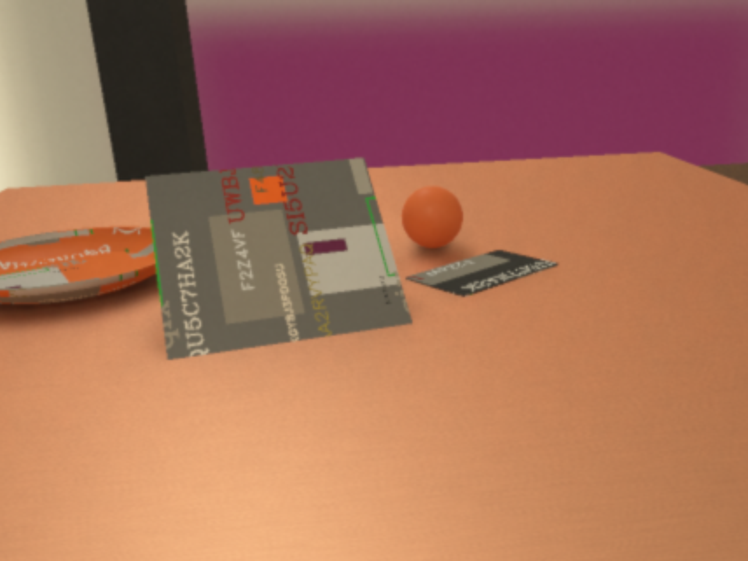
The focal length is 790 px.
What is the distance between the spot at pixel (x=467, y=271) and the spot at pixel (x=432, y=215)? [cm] 5.6 centimeters
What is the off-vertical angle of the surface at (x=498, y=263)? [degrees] 90°
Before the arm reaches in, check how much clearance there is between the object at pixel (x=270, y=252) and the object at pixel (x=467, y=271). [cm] 1.8 centimeters
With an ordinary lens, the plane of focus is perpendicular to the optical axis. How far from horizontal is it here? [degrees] 73°
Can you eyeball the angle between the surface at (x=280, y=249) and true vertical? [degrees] 50°
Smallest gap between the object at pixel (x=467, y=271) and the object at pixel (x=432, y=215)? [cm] 2.5 centimeters
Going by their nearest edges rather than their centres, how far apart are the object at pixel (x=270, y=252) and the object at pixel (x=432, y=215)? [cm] 5.8 centimeters
